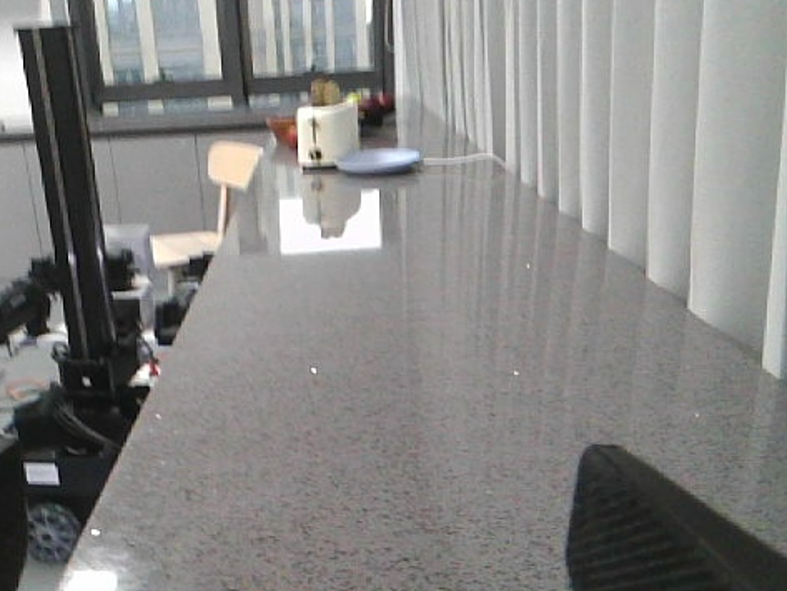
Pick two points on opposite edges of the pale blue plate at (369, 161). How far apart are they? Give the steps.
Real size ~ 22.4 cm
Edge pixels: (336, 161), (418, 161)
Apparent size = 418 - 336 = 82 px
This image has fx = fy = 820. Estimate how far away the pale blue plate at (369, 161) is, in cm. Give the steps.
Distance from the camera = focal length * real size / apparent size = 820 * 22.4 / 82 = 224.0 cm
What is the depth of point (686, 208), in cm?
107.4
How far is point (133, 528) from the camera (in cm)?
66.0
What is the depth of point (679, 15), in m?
1.031
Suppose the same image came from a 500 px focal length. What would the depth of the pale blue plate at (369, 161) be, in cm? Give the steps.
Distance from the camera = focal length * real size / apparent size = 500 * 22.4 / 82 = 136.6 cm
